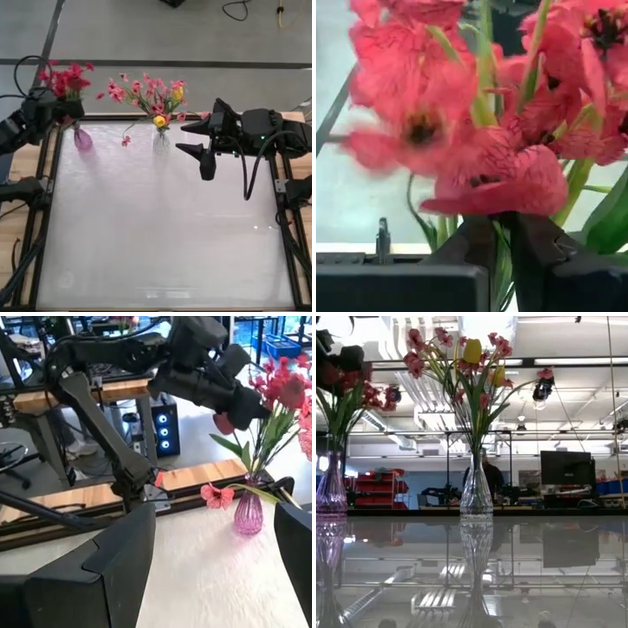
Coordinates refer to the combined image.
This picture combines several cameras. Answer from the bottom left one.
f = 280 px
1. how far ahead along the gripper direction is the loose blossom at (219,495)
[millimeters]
180 millimeters.
